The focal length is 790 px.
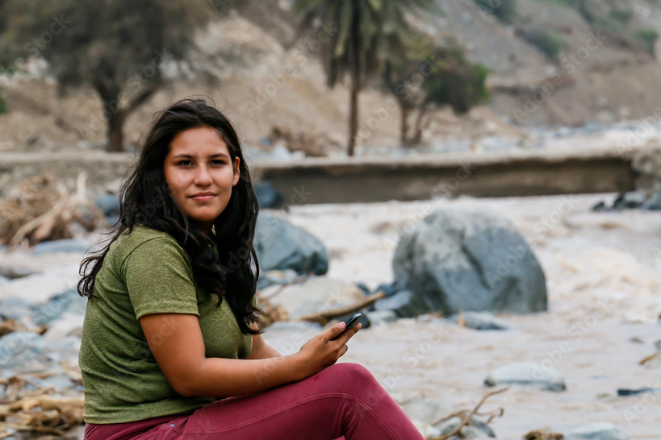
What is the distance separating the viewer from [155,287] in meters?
1.88

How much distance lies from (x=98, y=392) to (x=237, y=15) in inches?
1483

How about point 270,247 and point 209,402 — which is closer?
point 209,402

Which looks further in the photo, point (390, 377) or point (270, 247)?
point (270, 247)

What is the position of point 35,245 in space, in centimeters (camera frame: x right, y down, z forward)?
(-437, 38, 1170)

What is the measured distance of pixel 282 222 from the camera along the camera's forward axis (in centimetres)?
929

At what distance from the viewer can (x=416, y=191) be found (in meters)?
15.0

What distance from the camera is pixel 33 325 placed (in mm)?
6814

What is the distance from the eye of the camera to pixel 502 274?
293 inches

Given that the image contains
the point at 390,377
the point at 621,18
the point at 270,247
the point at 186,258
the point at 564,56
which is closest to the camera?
the point at 186,258

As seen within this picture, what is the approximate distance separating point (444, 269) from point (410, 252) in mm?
460

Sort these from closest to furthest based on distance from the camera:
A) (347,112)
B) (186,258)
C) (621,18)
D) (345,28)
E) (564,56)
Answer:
(186,258), (345,28), (347,112), (564,56), (621,18)

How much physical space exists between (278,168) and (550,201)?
227 inches

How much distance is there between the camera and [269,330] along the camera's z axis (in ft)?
21.5

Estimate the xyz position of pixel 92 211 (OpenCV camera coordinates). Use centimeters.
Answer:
(-389, -14, 1293)

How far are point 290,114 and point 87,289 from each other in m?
32.2

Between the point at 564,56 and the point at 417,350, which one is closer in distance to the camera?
the point at 417,350

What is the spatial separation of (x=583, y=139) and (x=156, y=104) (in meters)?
20.6

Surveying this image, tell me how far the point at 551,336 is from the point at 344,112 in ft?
98.7

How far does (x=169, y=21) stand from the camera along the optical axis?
2051cm

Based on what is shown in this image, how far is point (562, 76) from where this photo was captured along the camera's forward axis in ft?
163

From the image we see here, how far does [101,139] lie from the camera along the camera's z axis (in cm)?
2701

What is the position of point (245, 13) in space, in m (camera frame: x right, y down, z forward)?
(-4.20, -10.26, 39.28)
